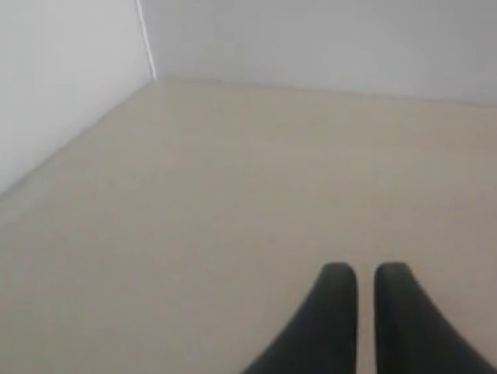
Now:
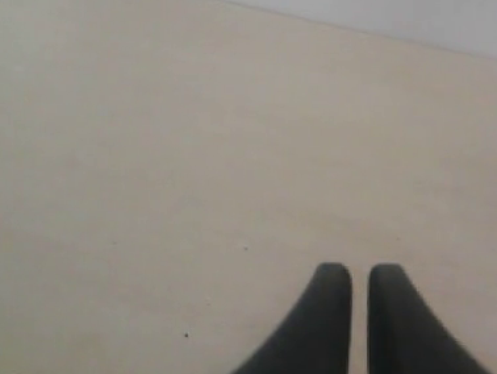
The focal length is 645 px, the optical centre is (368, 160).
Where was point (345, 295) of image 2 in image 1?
on the gripper
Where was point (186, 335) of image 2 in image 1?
out of view
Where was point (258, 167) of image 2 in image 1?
[346, 249]
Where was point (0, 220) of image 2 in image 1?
[120, 322]
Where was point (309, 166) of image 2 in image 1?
[395, 243]
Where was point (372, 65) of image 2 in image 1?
[447, 131]
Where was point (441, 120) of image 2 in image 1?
out of view
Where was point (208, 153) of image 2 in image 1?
[299, 238]
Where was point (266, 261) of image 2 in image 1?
hidden
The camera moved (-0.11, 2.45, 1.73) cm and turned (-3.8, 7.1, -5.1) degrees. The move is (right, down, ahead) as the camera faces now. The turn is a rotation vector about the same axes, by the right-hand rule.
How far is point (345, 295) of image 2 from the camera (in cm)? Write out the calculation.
In image 1: it moves with the camera, so can't triangulate
Depth by eye ~ 10.5 cm
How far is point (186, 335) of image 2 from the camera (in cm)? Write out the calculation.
In image 1: out of view, so can't triangulate
Depth by eye ~ 33.6 cm
